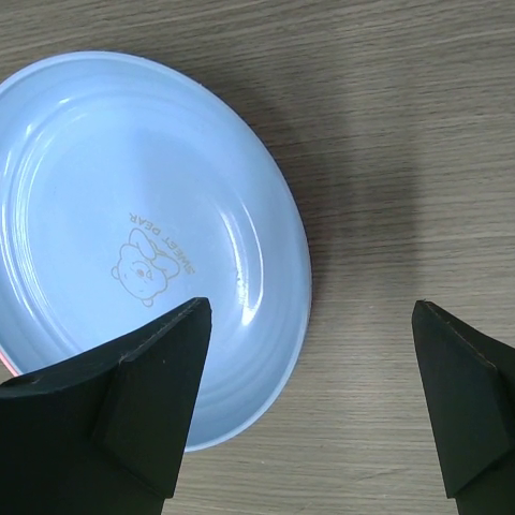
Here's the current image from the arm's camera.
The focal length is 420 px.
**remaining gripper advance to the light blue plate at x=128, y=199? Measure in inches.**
~3.2 inches

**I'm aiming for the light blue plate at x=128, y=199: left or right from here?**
left

